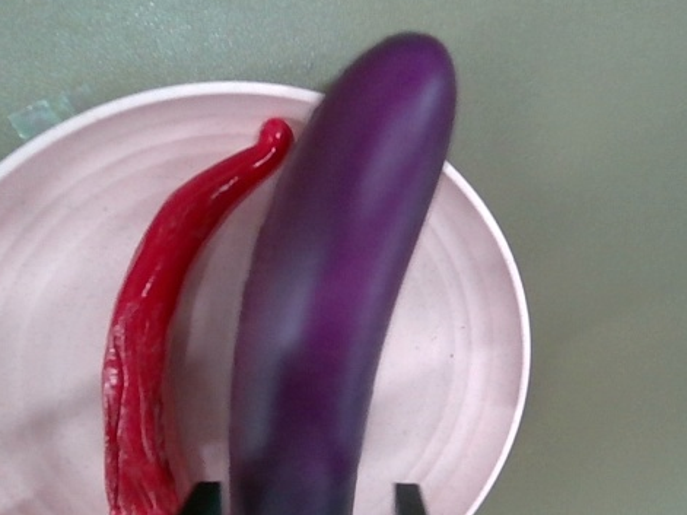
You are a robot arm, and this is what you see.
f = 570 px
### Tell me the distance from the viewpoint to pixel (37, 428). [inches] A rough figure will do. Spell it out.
Seven inches.

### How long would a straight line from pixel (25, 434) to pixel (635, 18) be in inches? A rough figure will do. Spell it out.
Ten inches.

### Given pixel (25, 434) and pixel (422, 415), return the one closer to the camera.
Pixel (25, 434).

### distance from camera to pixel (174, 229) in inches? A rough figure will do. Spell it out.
Seven inches.

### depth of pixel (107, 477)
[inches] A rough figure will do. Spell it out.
Seven inches.

